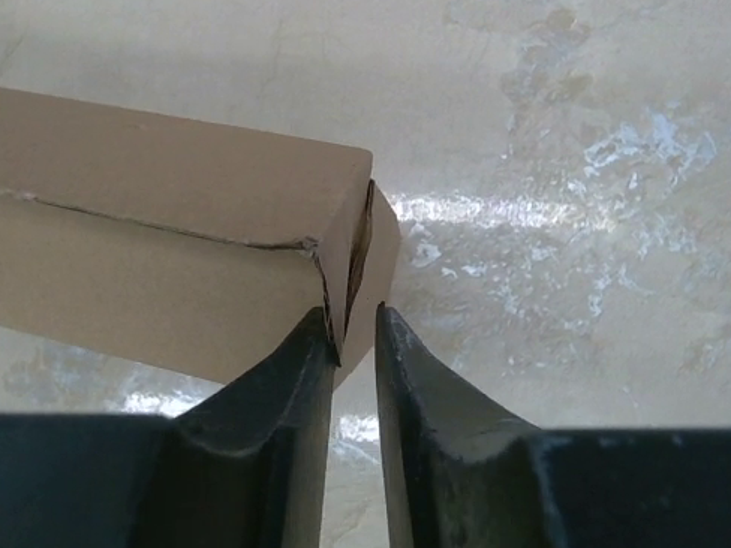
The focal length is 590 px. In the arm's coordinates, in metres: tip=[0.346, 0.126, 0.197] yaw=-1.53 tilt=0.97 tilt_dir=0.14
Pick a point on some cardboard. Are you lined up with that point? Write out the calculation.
Cardboard: pixel (165, 241)
Spot straight below the gripper: (399, 305)
Error right in the image ≈ -0.044 m
Error up in the image ≈ 0.019 m
Image right, in the arm's axes = (cos(yaw), sin(yaw)) = (cos(-1.53), sin(-1.53)) = (0.041, -0.999)
Image up, in the arm's axes = (-sin(yaw), cos(yaw)) = (0.999, 0.041)
Move = error right × image right + error up × image up = -0.044 × (0.041, -0.999) + 0.019 × (0.999, 0.041) = (0.017, 0.045) m
New position = tip + move = (0.346, 0.126) + (0.017, 0.045) = (0.363, 0.171) m
Length of the move = √(0.017² + 0.045²) = 0.048 m
Lined up (within 0.02 m)? 0.048 ≥ 0.02, so no
